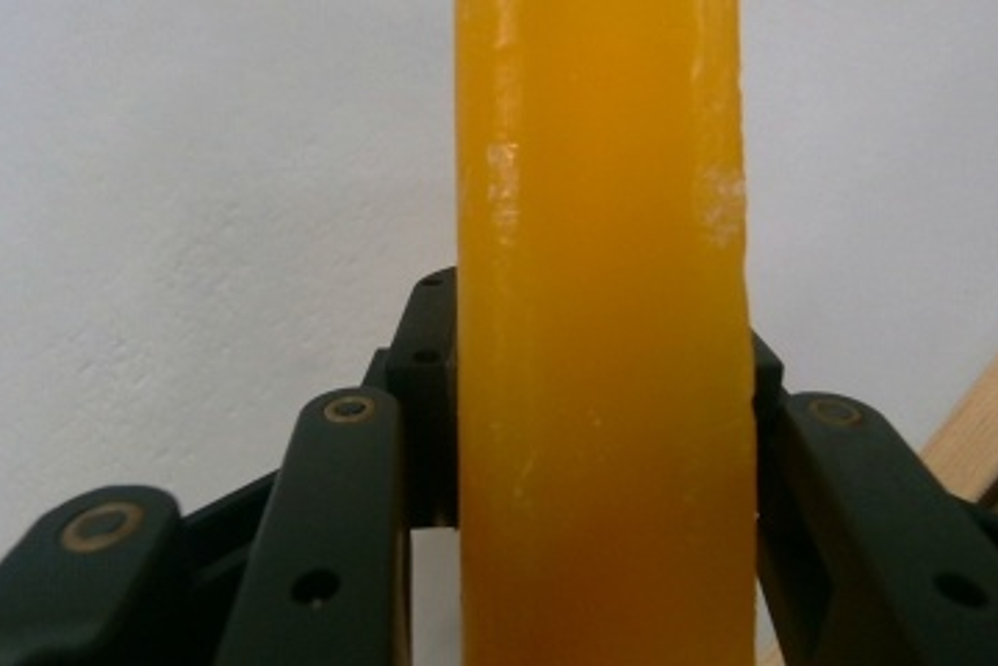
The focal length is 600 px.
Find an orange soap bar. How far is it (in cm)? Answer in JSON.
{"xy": [605, 423], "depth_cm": 7.2}
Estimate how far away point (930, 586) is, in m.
0.05
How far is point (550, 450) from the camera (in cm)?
7.1
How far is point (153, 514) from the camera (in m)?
0.06
